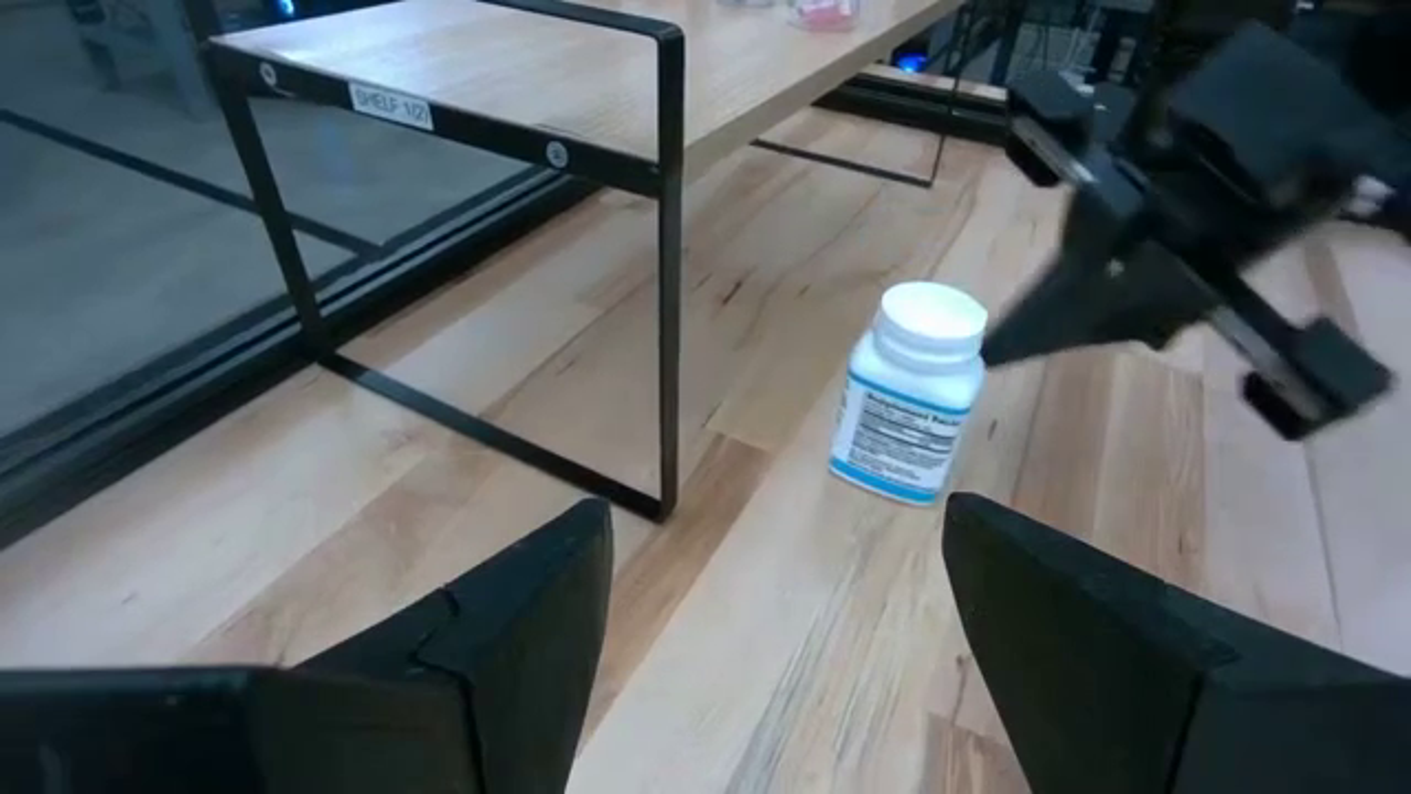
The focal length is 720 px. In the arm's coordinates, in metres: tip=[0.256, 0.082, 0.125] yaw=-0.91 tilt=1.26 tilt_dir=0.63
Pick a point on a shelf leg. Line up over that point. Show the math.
Shelf leg: pixel (669, 263)
Where the gripper would land: below the picture
Gap right in the picture ≈ -0.023 m
Gap up in the picture ≈ 0.129 m
Picture right, in the arm's axes = (cos(yaw), sin(yaw)) = (cos(-0.91), sin(-0.91)) = (0.614, -0.790)
Picture up, in the arm's axes = (-sin(yaw), cos(yaw)) = (0.790, 0.614)
Move = gap right × picture right + gap up × picture up = -0.023 × (0.614, -0.790) + 0.129 × (0.790, 0.614) = (0.088, 0.097) m
New position = tip + move = (0.256, 0.082) + (0.088, 0.097) = (0.344, 0.179) m
Distance to move = √(0.088² + 0.097²) = 0.131 m
Lined up to begin with (within 0.02 m)? 0.131 ≥ 0.02, so no
